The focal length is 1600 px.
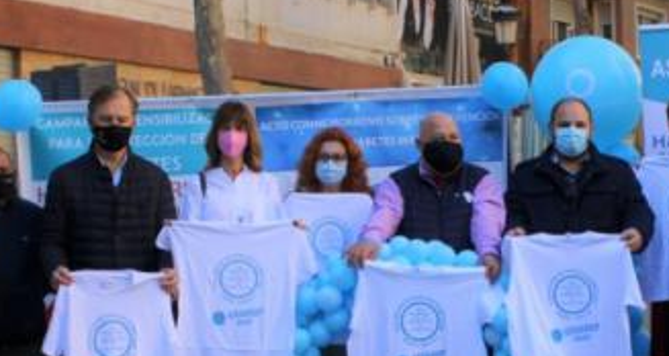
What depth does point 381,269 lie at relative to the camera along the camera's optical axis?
7998mm

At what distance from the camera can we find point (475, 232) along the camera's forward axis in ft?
27.4

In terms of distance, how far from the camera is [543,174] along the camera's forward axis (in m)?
8.36

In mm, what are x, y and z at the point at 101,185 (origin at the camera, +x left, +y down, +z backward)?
(1180, 37, -8168)

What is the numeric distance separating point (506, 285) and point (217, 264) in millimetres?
1485

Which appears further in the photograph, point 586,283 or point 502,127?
point 502,127

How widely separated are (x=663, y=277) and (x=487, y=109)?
1709mm

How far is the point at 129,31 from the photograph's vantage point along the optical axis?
78.8ft

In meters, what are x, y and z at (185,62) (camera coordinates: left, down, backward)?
(2.35, -1.82, -25.41)

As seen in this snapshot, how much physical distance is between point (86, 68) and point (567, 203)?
5.27 meters

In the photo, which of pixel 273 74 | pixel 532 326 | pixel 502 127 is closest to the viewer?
pixel 532 326

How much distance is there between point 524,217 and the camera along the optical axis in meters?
8.36

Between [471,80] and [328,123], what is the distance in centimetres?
2490

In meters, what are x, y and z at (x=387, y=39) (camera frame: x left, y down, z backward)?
(-1.12, -2.90, -33.72)

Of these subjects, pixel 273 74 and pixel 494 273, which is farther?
pixel 273 74

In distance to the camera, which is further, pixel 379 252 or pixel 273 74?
pixel 273 74

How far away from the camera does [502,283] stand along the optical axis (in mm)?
8130

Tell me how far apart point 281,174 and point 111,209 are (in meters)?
2.24

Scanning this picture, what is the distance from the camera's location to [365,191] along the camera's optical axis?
8961 millimetres

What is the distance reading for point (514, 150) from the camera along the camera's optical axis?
1018 cm

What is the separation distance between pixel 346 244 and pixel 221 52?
18.4 feet

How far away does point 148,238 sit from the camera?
8225mm

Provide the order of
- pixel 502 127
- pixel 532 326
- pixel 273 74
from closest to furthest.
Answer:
pixel 532 326, pixel 502 127, pixel 273 74
